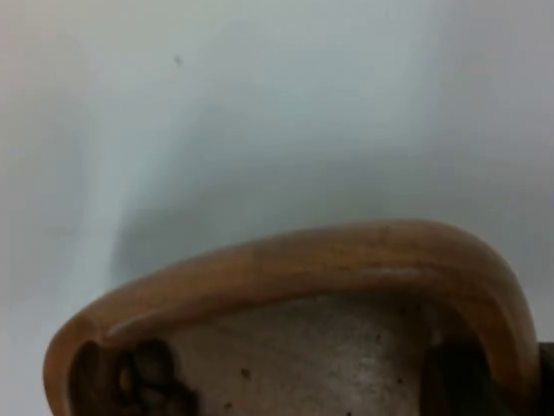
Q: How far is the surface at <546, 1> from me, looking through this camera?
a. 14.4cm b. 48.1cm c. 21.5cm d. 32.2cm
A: a
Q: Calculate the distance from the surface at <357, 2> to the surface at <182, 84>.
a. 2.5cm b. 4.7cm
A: b
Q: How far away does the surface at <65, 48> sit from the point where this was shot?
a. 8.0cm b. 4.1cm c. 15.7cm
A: c
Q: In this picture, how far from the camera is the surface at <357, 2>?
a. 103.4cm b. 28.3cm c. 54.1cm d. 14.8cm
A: d
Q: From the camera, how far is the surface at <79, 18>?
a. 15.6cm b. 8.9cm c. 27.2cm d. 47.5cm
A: a
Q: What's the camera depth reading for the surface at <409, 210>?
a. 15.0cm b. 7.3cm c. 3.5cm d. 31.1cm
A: a
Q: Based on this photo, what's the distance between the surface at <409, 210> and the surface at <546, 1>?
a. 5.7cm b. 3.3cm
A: a
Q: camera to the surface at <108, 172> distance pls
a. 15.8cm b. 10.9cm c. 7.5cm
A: a
